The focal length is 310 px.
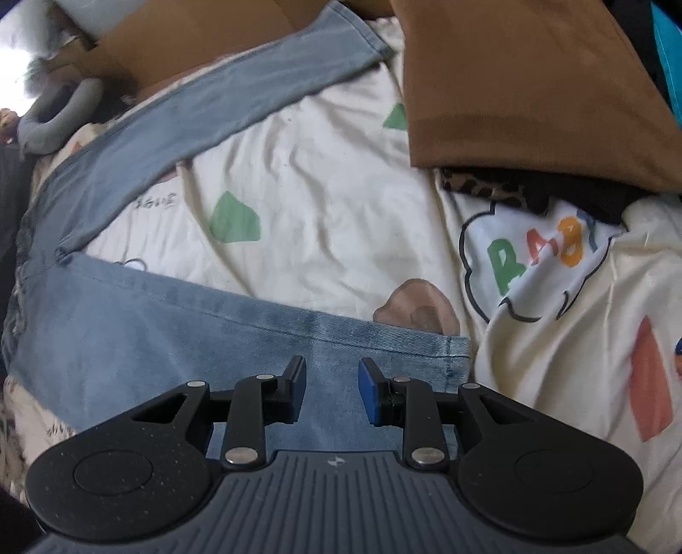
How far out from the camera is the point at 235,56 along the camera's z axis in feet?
1.53

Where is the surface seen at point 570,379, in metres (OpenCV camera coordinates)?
(0.180, 0.069, 0.186)

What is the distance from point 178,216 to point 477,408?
0.39 metres

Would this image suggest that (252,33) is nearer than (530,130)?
No

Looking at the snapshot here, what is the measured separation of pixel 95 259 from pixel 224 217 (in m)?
0.27

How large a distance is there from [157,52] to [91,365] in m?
0.73

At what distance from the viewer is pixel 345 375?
24.3 centimetres

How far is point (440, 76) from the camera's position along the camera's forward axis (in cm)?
20.3

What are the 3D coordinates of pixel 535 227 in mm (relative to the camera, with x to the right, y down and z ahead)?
(166, -52, 223)

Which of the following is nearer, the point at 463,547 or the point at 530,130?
the point at 463,547

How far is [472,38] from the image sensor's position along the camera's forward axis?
183mm

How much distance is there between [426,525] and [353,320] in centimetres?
21.1

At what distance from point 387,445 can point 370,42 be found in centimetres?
47.4

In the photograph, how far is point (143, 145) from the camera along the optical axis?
1.483 feet

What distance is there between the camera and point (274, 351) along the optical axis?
0.26m

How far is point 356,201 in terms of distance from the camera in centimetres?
28.0

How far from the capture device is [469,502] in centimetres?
4.3

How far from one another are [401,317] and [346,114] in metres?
0.24

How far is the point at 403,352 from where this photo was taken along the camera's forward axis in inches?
9.11

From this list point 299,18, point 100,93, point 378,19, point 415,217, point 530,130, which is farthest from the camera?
point 100,93

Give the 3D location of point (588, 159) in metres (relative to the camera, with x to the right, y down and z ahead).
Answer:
(0.193, -0.100, 0.169)

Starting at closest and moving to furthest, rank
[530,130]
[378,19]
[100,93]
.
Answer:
[530,130] → [378,19] → [100,93]

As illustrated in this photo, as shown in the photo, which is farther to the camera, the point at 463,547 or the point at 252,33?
the point at 252,33
